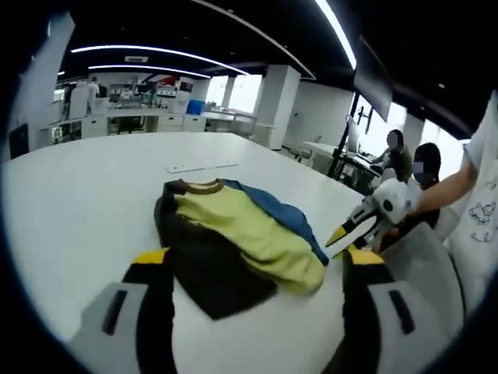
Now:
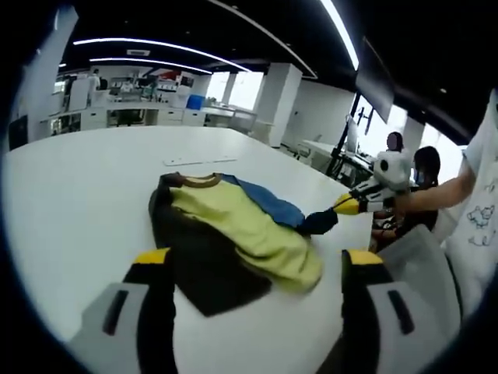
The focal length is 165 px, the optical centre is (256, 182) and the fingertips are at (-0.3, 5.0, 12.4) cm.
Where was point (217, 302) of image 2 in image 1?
[224, 306]
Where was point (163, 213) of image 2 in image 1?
[169, 221]
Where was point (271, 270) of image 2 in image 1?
[276, 274]
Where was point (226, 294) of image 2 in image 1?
[233, 298]
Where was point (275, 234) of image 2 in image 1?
[279, 238]
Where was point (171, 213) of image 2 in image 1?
[176, 221]
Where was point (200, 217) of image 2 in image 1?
[205, 224]
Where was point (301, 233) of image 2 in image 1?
[304, 236]
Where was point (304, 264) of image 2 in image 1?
[308, 267]
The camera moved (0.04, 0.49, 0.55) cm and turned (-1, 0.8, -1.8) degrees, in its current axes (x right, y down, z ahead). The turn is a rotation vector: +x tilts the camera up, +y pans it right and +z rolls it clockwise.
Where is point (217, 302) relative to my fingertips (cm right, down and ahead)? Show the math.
Match in image 1: (224, 306)
Lens distortion: too large to triangulate
Estimated depth: about 16.6 cm
Right of the camera: about -5.0 cm
Down from the camera: about 15.5 cm
Offset = (right, down, depth) - fingertips = (-5.0, 15.5, 16.6) - (-0.3, 5.0, 12.4) = (-4.7, 10.5, 4.2) cm
Between the fingers? no
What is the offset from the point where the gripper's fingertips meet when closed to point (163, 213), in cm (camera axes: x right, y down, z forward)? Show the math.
Match in image 1: (169, 221)
Lens distortion: too large to triangulate
Estimated depth: about 24.7 cm
Right of the camera: about -15.9 cm
Down from the camera: about 5.4 cm
Offset = (right, down, depth) - fingertips = (-15.9, 5.4, 24.7) - (-0.3, 5.0, 12.4) = (-15.6, 0.4, 12.3) cm
Between the fingers? no
